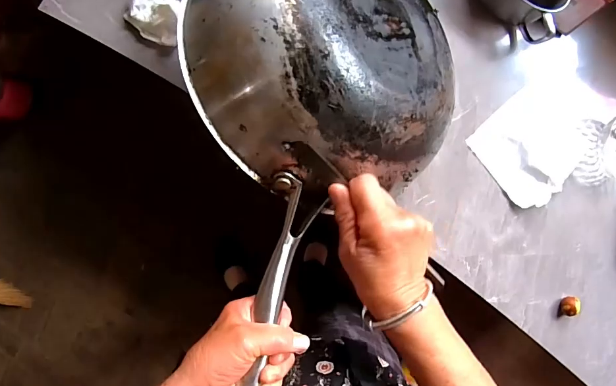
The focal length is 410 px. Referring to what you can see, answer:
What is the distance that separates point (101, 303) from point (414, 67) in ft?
4.150

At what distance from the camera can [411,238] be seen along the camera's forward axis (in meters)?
0.313

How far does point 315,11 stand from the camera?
0.289m

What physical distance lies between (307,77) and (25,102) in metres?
1.133

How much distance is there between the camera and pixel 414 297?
0.314 m

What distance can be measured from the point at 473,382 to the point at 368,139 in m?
0.222

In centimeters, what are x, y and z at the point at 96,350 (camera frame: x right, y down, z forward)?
(-75.5, 53.3, 122.5)

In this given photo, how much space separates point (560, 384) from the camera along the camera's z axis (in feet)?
4.575

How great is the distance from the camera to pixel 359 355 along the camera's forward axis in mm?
382

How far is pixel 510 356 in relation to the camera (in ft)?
4.466

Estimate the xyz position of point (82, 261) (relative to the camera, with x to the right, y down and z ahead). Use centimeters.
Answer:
(-75.3, 20.3, 119.8)

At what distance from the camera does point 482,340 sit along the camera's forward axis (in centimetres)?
133.6

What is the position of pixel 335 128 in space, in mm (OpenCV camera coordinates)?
(21, -49, 310)

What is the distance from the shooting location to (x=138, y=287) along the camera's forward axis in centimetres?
121.6

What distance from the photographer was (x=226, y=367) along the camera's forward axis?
294 millimetres
